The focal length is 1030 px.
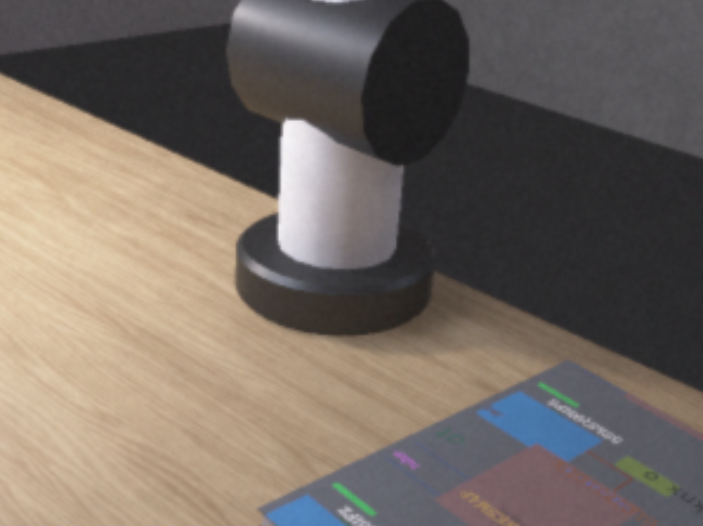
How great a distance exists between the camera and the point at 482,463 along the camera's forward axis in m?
0.515

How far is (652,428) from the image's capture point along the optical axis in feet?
1.812

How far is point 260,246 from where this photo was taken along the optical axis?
0.675 meters

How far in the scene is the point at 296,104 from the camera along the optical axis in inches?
24.01

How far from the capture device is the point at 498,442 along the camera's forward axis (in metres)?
0.532

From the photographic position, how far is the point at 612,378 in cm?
62.1
